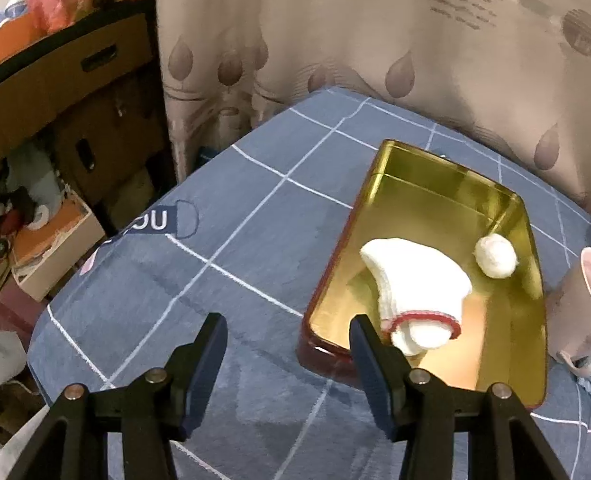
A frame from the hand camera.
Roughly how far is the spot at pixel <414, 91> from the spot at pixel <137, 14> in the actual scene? 62 cm
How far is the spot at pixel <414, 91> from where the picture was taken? 42 cm
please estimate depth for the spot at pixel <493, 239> 23 cm
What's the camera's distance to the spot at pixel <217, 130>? 66 cm
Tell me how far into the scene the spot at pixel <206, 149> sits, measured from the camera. 69 cm
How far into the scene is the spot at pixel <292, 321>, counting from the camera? 20 cm
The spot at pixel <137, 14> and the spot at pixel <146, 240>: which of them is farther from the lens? The spot at pixel <137, 14>
